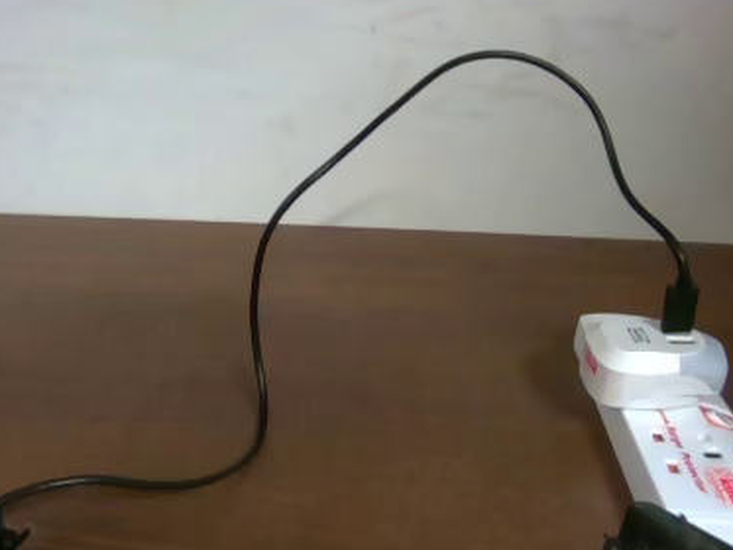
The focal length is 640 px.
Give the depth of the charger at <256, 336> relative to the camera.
Along the camera's viewing axis, the charger at <256, 336> is 429 mm out.
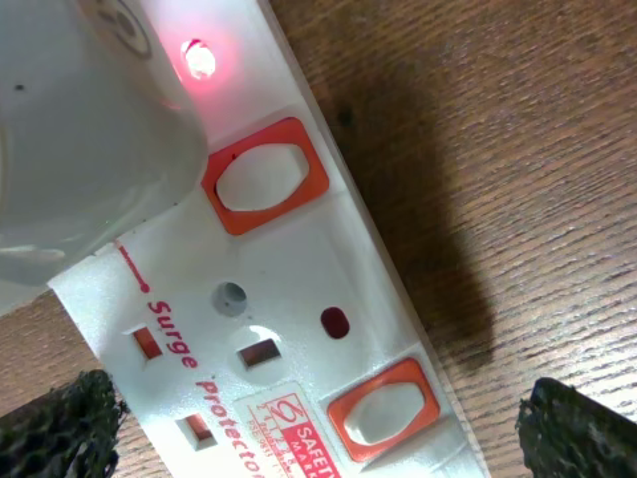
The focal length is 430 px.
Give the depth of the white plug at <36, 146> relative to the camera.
Along the camera's viewing axis, the white plug at <36, 146> is 49 mm out.
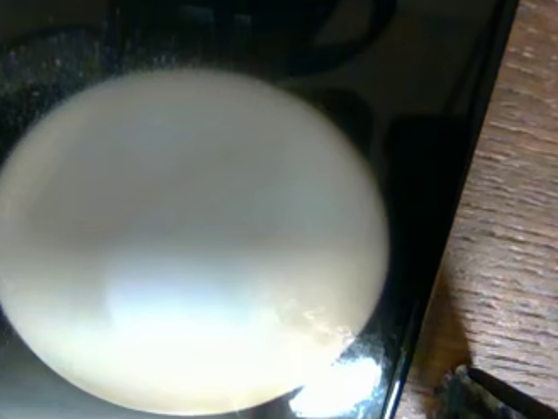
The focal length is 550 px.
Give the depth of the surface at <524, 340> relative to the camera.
Along the camera's viewing axis, the surface at <524, 340> is 100 mm out.
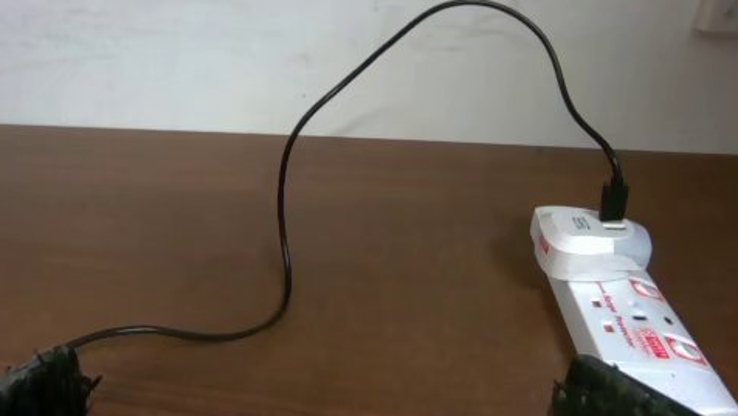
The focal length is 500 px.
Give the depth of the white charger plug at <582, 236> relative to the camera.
Along the camera's viewing axis, the white charger plug at <582, 236> is 368 mm out.
